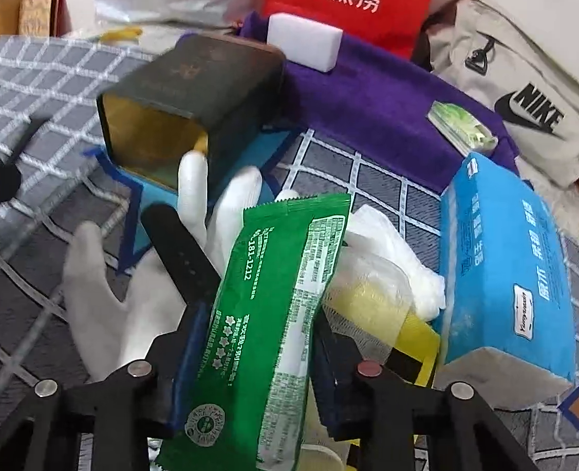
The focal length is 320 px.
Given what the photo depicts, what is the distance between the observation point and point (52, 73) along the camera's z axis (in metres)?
0.233

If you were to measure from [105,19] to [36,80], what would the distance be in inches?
8.59

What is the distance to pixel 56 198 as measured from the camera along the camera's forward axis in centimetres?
15.4

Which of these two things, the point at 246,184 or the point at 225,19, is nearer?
the point at 246,184

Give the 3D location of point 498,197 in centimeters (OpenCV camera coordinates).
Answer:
(13.6, -2.3, 17.1)

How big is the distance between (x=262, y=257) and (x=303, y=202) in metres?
0.030

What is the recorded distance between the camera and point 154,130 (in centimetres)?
15.4

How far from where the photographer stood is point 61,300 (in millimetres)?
128

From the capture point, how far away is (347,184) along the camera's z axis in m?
0.221

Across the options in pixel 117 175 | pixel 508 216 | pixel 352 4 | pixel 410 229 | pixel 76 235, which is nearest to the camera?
pixel 76 235

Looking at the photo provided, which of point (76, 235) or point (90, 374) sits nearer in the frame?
point (90, 374)

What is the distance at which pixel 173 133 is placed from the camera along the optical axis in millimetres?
152

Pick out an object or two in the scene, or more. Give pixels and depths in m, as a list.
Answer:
- fuzzy purple towel (376,94): 0.327 m
- white foam block (304,43): 0.304 m
- glossy green packet (273,315): 0.109 m
- white knitted glove (150,312): 0.126 m
- soft blue tissue pack (504,269): 0.134 m
- yellow cloth (421,338): 0.131 m

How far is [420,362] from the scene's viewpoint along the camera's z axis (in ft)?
0.424

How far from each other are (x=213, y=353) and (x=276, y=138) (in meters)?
0.178

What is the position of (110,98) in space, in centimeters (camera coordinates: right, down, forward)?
(-9.9, -7.7, 14.5)

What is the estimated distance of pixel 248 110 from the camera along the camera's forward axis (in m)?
0.183

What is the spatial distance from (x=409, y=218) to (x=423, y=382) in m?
0.127
